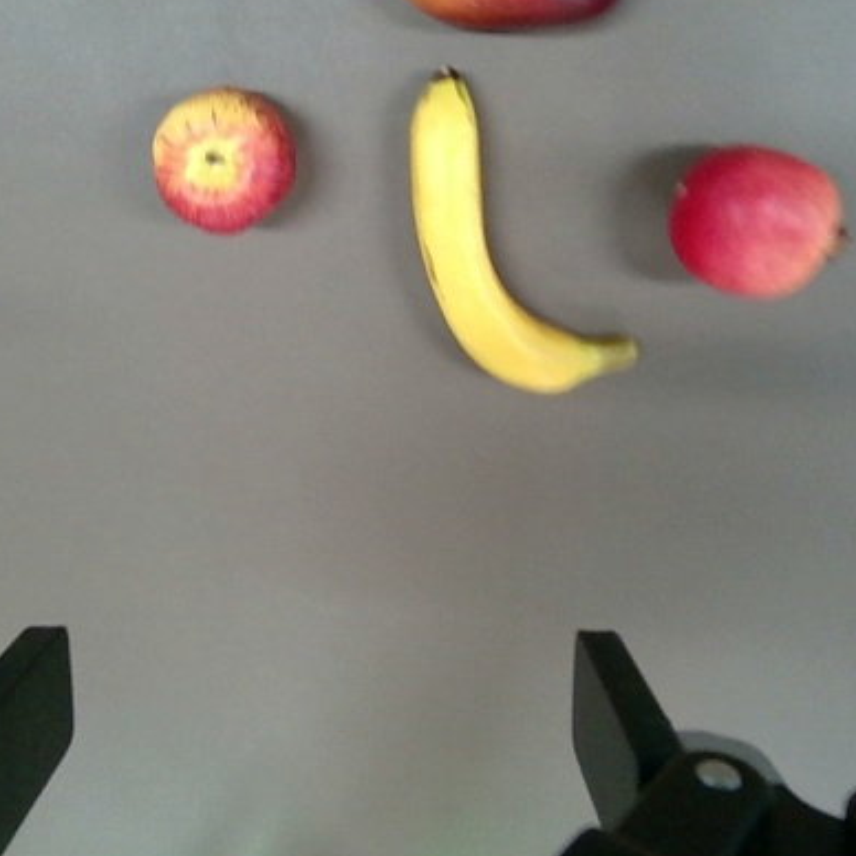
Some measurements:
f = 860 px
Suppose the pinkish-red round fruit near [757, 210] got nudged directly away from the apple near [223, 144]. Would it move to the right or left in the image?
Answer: right
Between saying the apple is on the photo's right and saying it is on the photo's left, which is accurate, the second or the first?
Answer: the second
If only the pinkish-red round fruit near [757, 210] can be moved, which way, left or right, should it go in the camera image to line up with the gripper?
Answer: left
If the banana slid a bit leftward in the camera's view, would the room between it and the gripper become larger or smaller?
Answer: smaller
